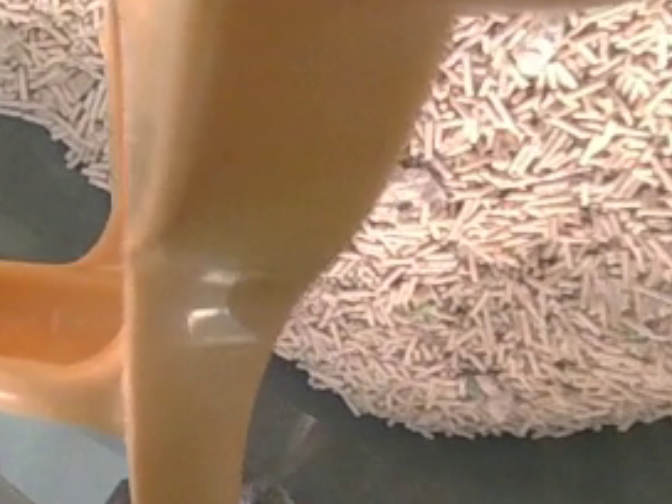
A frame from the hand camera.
more distant of the spot at (x=651, y=38) / the orange scoop at (x=245, y=90): spot at (x=651, y=38)
dist the spot at (x=159, y=151) to the orange scoop at (x=245, y=90) (m): 0.009
the spot at (x=193, y=50) depth value (m): 0.068
the spot at (x=490, y=376) depth (from camera) (m): 0.284
viewer distance to the spot at (x=159, y=151) (m): 0.074
